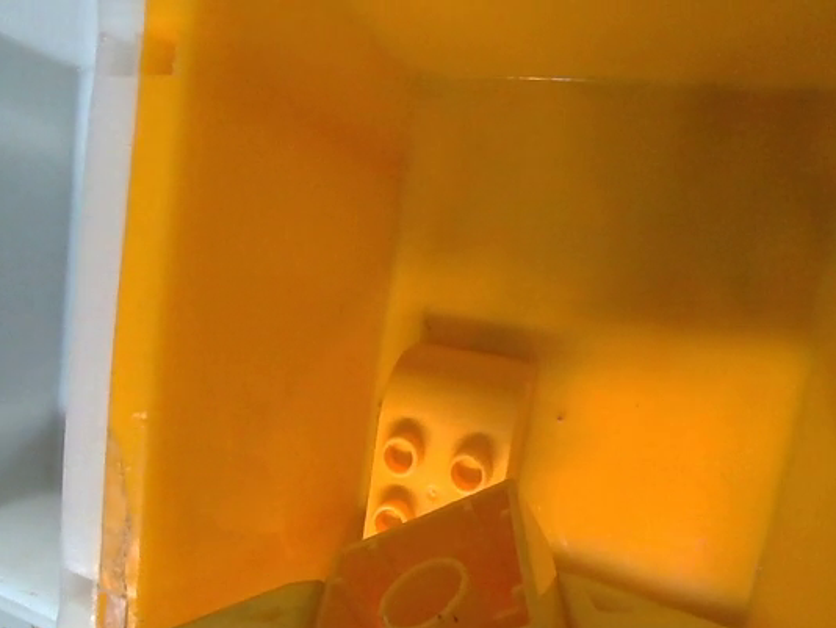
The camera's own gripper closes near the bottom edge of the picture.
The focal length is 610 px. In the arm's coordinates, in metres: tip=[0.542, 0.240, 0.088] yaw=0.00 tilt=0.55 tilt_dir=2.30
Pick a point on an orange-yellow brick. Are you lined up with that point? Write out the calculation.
Orange-yellow brick: pixel (428, 627)
Going straight down, the gripper lands at: (431, 608)
Error right in the picture ~ 0.007 m
Error up in the picture ~ 0.006 m, ignoring height (the point only appears below the landing spot because of the viewpoint)
Picture right, in the arm's axes = (cos(yaw), sin(yaw)) = (cos(0.00), sin(0.00)) = (1.000, 0.000)
Picture up, in the arm's axes = (-sin(yaw), cos(yaw)) = (0.000, 1.000)
Move = error right * picture right + error up * picture up = 0.007 * (1.000, 0.000) + 0.006 * (0.000, 1.000) = (0.007, 0.006) m
Goal = tip + move = (0.542, 0.240) + (0.007, 0.006) = (0.549, 0.246) m
Distance to move = sqrt(0.007**2 + 0.006**2) = 0.009 m
Lined up (within 0.02 m)? 0.009 < 0.02, so yes
